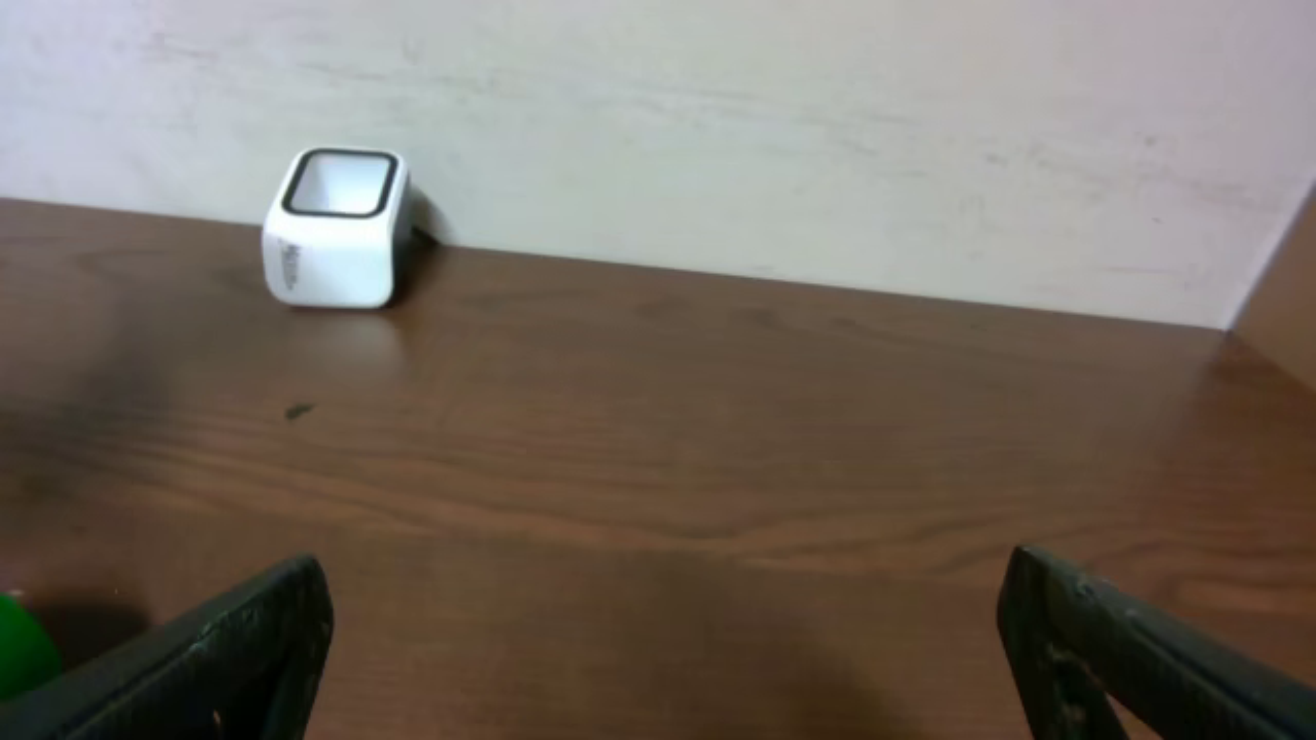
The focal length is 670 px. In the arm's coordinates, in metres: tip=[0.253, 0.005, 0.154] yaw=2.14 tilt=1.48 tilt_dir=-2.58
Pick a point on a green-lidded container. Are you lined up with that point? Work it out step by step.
Green-lidded container: at (38, 656)
Going straight down, the gripper lands: below the image
Offset right in the image ≈ -0.188 m
Offset up in the image ≈ 0.072 m
Image right, in the arm's axes = (cos(yaw), sin(yaw)) = (cos(2.14), sin(2.14)) = (-0.539, 0.842)
Image up, in the arm's axes = (-sin(yaw), cos(yaw)) = (-0.842, -0.539)
Move = offset right × image right + offset up × image up = -0.188 × (-0.539, 0.842) + 0.072 × (-0.842, -0.539) = (0.041, -0.197) m
Target = tip + move = (0.253, 0.005) + (0.041, -0.197) = (0.294, -0.192) m
Distance to move = √(0.041² + (-0.197)²) = 0.201 m
Lined up (within 0.02 m)? 0.201 ≥ 0.02, so no
